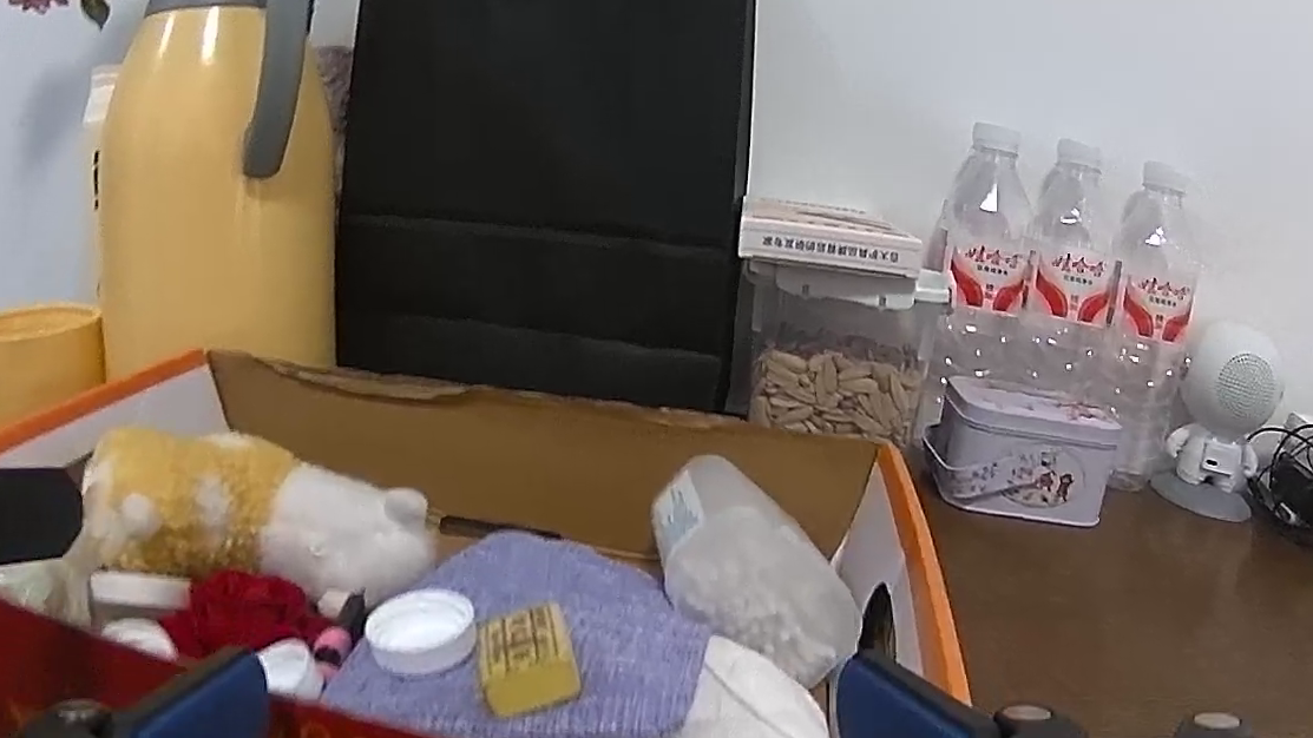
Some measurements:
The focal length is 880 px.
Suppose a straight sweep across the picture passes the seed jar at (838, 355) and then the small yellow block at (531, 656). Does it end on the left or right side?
left
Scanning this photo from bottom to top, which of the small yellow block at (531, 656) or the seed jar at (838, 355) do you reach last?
the seed jar
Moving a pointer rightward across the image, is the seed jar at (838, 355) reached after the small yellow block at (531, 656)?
yes
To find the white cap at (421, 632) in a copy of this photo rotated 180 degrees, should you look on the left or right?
right
